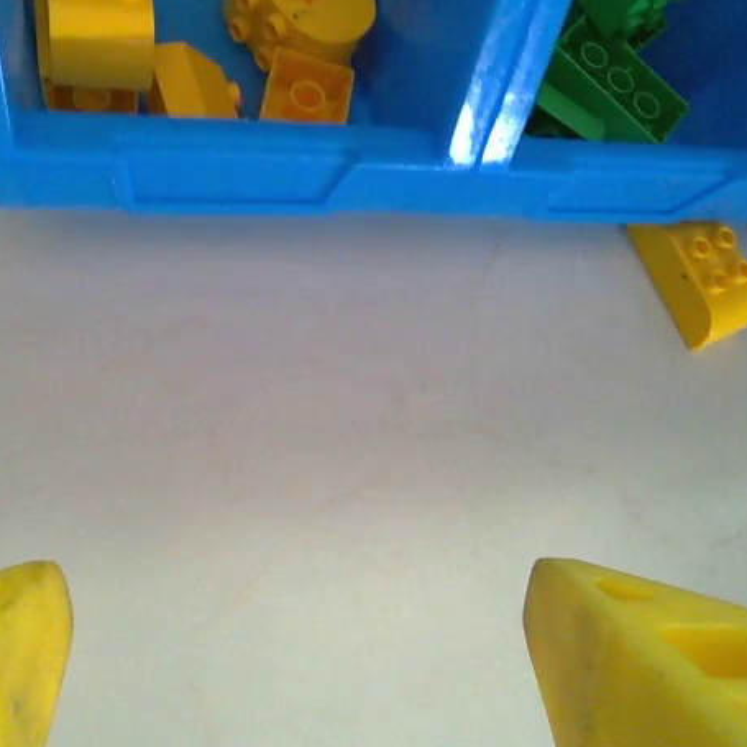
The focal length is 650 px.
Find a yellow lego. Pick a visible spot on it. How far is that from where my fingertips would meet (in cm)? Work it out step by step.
Where the fingertips would meet: pixel (297, 593), depth: about 9.4 cm
Yellow lego: pixel (700, 281), depth: about 26.8 cm
Ahead = object depth - fingertip depth = 26.8 - 9.4 = 17.4 cm
Right of the fingertips: about 17.2 cm
Down from the fingertips: about -6.5 cm
Distance = sqrt(ahead^2 + right^2 + down^2) = sqrt(17.4^2 + 17.2^2 + (-6.5)^2) = 25.3 cm
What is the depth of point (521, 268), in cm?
27.2
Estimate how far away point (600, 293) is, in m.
0.278
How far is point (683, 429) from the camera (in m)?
0.269
